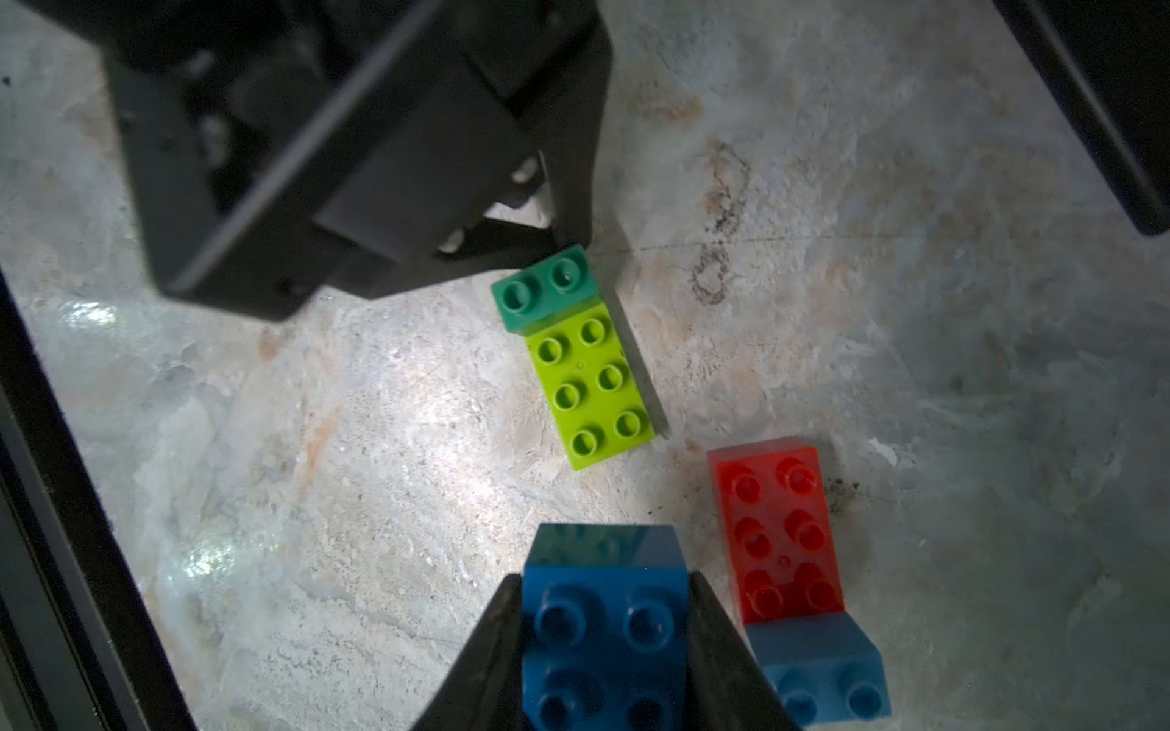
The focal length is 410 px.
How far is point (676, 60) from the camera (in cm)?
14.5
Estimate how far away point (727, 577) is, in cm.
14.5
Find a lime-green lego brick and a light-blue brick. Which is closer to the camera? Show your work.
Lime-green lego brick: at (592, 382), depth ≈ 13.8 cm
Light-blue brick: at (823, 664), depth ≈ 10.9 cm
Comparison: 10.9 < 13.8
Closer to the camera: light-blue brick
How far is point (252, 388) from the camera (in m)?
0.161
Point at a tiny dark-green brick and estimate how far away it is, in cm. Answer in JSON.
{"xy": [544, 288], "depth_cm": 12.7}
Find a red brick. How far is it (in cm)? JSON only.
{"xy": [779, 532], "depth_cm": 13.1}
